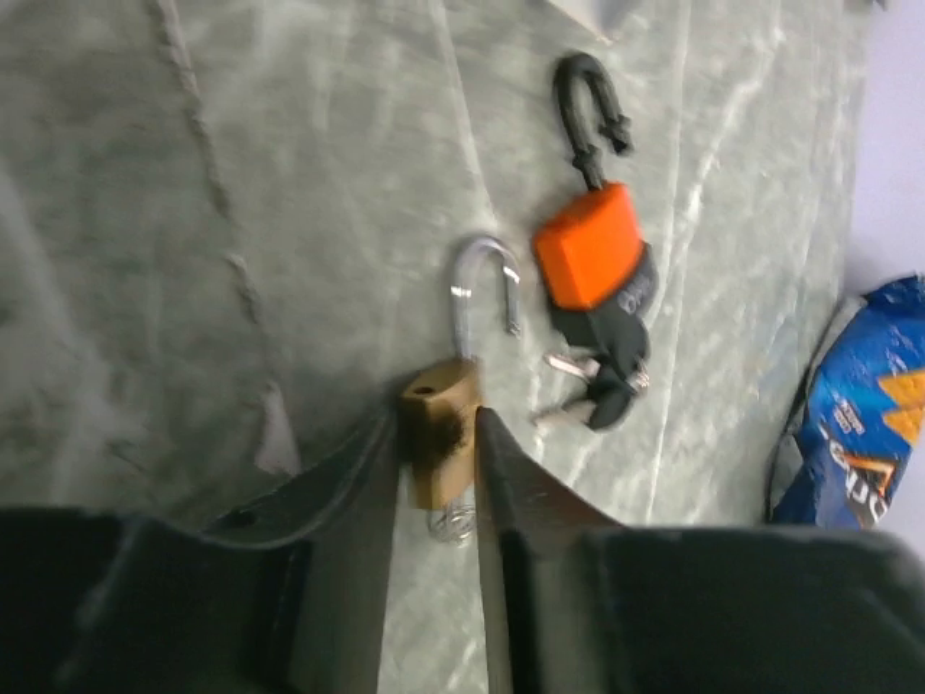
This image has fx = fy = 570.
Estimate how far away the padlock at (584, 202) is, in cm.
18.7
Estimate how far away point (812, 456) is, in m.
0.424
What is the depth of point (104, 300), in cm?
10.1
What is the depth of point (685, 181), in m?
0.266
